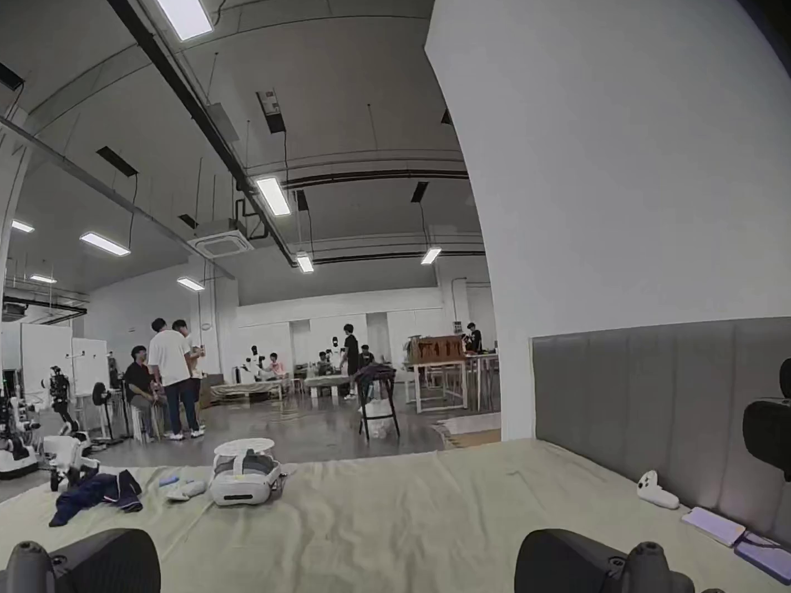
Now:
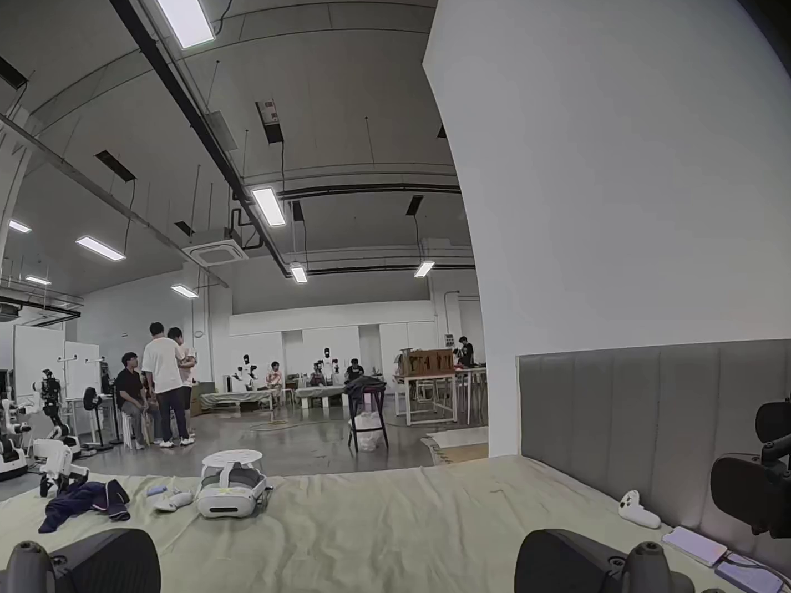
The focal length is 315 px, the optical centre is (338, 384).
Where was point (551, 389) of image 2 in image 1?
[565, 370]
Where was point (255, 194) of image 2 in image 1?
[259, 184]
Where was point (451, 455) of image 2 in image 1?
[463, 441]
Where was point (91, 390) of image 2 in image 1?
[100, 385]
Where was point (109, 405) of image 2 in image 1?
[118, 400]
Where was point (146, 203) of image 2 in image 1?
[149, 198]
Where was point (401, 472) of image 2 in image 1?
[416, 456]
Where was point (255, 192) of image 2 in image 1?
[259, 182]
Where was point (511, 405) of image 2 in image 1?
[524, 389]
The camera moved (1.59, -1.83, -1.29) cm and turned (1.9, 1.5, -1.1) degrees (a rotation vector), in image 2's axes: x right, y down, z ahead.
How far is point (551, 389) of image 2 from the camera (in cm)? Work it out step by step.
Match in image 1: (565, 370)
Lens distortion: too large to triangulate
Depth by eye ≈ 86.5 cm
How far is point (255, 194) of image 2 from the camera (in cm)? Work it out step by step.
Match in image 1: (259, 184)
Lens distortion: too large to triangulate
Depth by eye ≈ 386.6 cm
